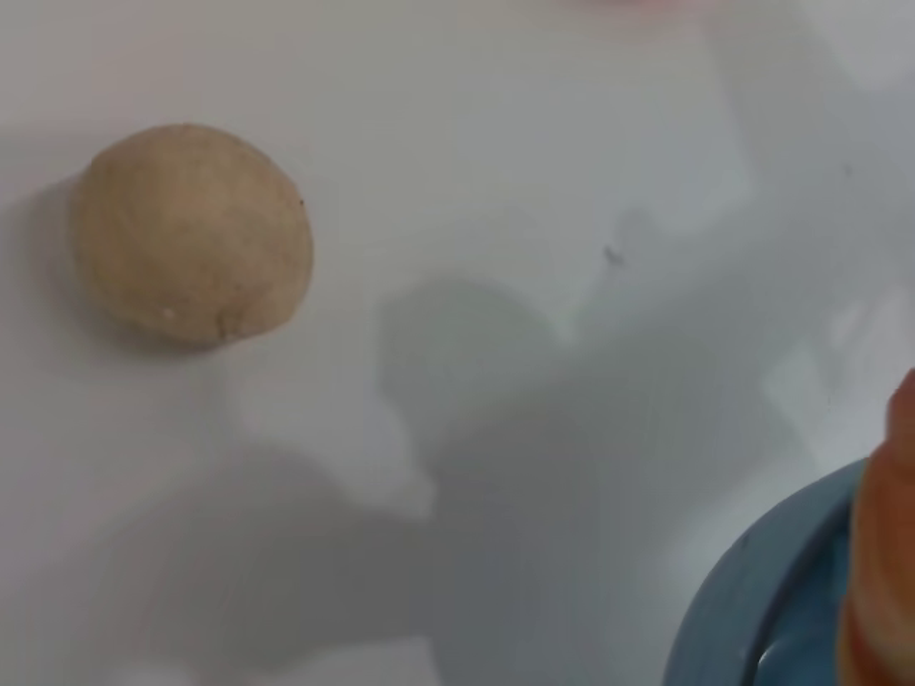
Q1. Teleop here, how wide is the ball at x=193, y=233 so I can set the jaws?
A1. around 5.9 cm

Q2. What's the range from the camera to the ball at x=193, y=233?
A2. around 21.5 cm

